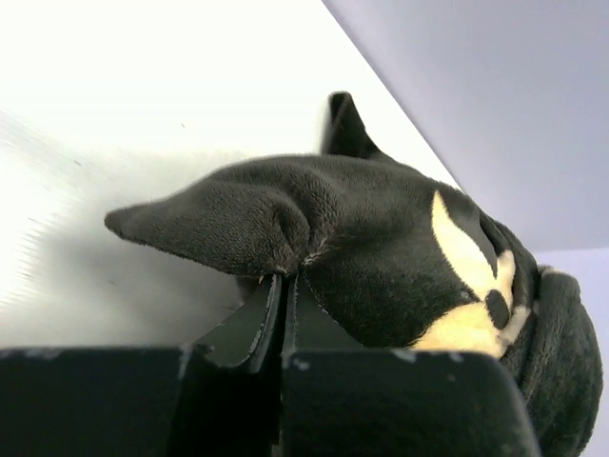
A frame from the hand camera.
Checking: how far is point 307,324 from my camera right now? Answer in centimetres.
9.0 centimeters

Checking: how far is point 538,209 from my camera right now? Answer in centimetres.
76.2 centimeters

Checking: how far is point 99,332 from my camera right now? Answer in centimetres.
26.2 centimeters

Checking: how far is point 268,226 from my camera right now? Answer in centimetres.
14.4 centimeters

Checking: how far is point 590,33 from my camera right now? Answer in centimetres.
43.6 centimeters

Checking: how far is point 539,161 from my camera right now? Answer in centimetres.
63.9 centimeters

